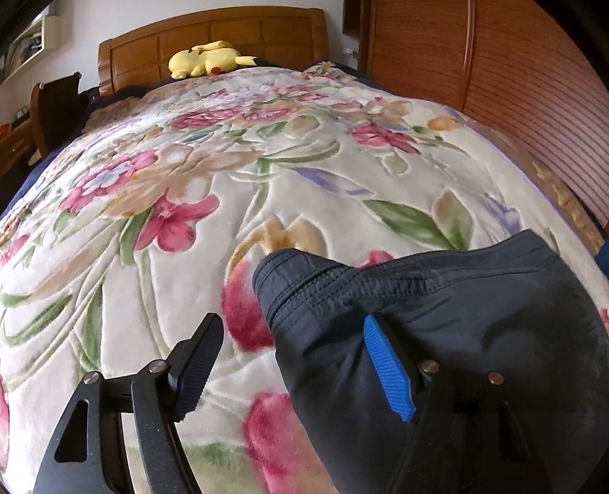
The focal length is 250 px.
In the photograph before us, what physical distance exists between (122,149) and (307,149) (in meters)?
0.414

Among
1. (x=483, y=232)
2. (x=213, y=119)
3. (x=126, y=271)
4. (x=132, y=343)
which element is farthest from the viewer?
(x=213, y=119)

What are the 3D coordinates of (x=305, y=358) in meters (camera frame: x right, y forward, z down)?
(0.001, 0.117, 0.057)

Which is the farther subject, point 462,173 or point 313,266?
point 462,173

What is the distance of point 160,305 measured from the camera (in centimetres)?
15.9

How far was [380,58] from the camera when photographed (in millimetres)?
942

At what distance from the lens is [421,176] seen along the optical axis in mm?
308

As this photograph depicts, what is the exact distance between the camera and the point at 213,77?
87.9cm

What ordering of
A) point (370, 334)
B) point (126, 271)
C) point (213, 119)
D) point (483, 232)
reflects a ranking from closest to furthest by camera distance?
point (370, 334) → point (126, 271) → point (483, 232) → point (213, 119)

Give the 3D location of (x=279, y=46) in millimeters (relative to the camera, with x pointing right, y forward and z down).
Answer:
(-125, 1076, -1175)

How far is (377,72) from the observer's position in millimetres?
1016

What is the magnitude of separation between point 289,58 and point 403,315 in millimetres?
1539

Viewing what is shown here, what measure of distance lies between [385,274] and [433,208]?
6.55 inches

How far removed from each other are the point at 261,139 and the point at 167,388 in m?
0.396

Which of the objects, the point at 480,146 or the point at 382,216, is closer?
the point at 382,216

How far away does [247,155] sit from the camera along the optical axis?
33.5 cm

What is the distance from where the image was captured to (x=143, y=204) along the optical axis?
249mm

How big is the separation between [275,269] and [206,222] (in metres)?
0.123

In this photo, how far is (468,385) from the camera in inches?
2.41

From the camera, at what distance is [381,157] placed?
339 millimetres

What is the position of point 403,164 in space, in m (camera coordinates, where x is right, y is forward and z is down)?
(0.146, 0.330, -0.123)

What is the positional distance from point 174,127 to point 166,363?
600 millimetres

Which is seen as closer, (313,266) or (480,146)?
(313,266)
